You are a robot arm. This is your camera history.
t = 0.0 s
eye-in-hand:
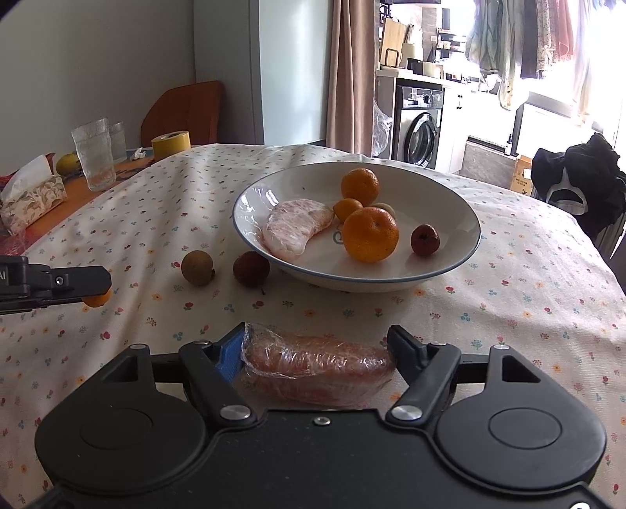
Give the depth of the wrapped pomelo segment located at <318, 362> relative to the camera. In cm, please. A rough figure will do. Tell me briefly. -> Estimated at 11cm.
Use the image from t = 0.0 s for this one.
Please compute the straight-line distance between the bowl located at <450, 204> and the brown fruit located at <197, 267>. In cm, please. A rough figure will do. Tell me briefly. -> About 22cm apart.
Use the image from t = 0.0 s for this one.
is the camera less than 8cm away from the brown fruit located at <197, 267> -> No
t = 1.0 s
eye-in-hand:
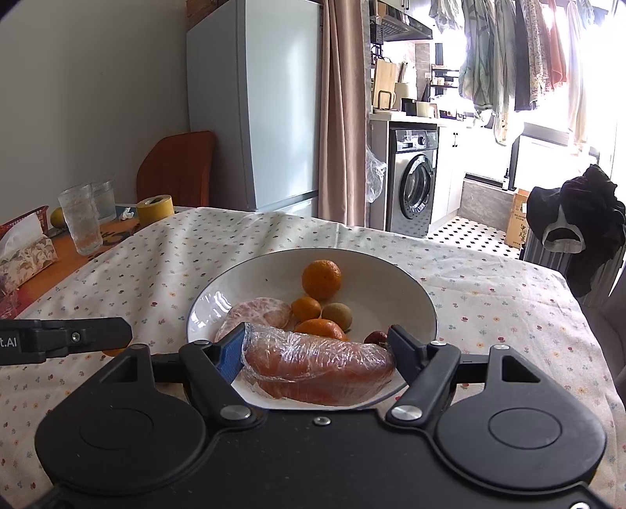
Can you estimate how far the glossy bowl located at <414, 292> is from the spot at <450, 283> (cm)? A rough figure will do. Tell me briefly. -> Looks like 10cm.
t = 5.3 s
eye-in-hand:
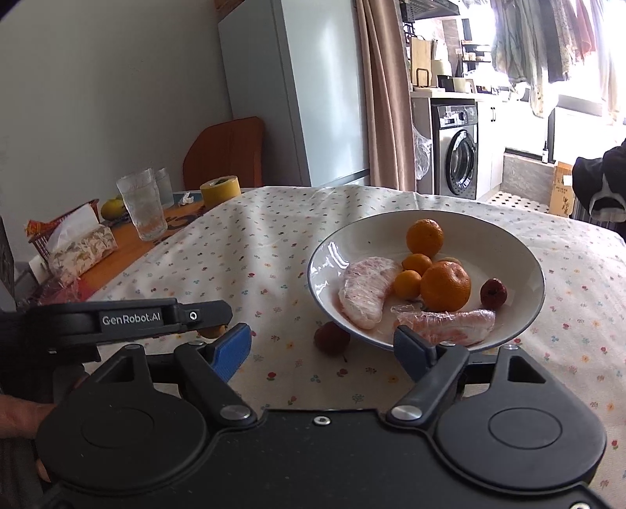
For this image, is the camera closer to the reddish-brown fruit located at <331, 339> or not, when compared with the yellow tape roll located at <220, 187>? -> Yes
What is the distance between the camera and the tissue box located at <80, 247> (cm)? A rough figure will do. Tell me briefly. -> About 39cm from the camera.
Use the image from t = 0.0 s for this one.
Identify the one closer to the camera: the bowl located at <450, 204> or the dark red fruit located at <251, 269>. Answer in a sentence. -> The nearer one is the dark red fruit.
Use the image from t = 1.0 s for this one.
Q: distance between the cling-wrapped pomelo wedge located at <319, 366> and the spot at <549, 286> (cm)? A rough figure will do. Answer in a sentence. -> That's roughly 36cm.
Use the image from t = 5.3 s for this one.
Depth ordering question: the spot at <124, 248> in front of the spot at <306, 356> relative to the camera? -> No
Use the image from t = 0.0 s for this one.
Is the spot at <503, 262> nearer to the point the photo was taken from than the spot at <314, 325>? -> No
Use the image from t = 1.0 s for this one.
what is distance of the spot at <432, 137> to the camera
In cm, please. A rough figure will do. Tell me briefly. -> Approximately 175cm.
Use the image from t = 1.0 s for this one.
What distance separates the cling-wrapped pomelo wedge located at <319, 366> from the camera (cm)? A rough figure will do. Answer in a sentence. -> I'd say 11cm.
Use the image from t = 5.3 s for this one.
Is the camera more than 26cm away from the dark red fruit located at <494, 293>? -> No
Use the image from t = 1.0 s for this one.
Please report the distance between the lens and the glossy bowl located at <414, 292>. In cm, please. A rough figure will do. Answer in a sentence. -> That's 25cm.
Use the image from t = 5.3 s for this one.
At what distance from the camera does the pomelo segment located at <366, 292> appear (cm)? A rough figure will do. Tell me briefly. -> Close to 23cm.
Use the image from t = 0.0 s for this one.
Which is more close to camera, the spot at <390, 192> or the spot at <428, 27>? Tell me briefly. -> Should be the spot at <390, 192>.
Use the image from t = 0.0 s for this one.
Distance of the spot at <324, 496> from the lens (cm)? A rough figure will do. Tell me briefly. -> Somewhere near 3cm.
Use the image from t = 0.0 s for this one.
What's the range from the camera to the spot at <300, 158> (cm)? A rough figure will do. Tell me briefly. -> Maybe 42cm.
